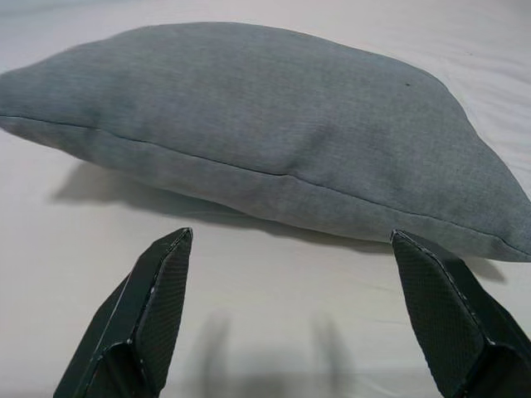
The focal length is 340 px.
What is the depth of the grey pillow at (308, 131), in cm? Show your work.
Physical span ≈ 33.5 cm
Edges: (33, 65), (516, 182)
Span in pixels = √((516 - 33)² + (182 - 65)²) = 497 px
Distance = focal length · physical span / span in pixels = 340 · 33.5 / 497 = 22.9 cm
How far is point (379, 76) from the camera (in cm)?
27.1
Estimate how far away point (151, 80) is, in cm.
22.7
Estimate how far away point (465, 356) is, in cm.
7.1
